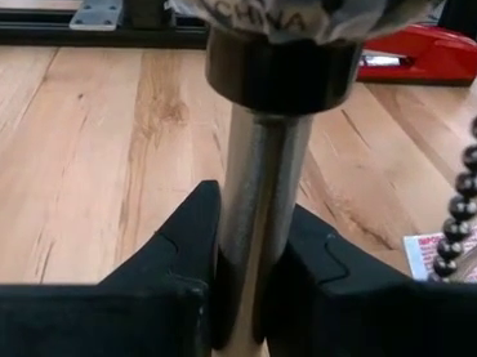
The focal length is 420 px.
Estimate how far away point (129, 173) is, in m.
0.273
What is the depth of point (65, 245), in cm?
22.0
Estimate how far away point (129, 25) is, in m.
0.465
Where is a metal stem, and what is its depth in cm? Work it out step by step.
Location: (268, 137)
Edges: (219, 229), (287, 238)
Apparent span = √((287 - 219)² + (238 - 229)²) = 69 px
Physical span ≈ 1.1 cm
Depth = focal length · physical span / apparent span = 420 · 1.1 / 69 = 6.7 cm
